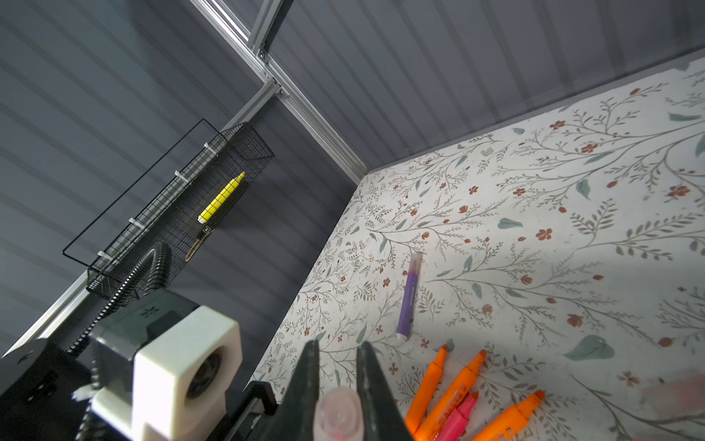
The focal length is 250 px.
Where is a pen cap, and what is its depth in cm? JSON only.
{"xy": [339, 409], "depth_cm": 6.3}
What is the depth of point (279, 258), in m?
0.69
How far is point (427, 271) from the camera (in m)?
0.39
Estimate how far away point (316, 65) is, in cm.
62.3
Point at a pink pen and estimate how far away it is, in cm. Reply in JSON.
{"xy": [459, 418], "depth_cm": 24.0}
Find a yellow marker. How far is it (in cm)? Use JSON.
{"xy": [226, 192], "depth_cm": 48.6}
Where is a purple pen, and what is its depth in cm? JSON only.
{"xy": [412, 279], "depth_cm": 38.8}
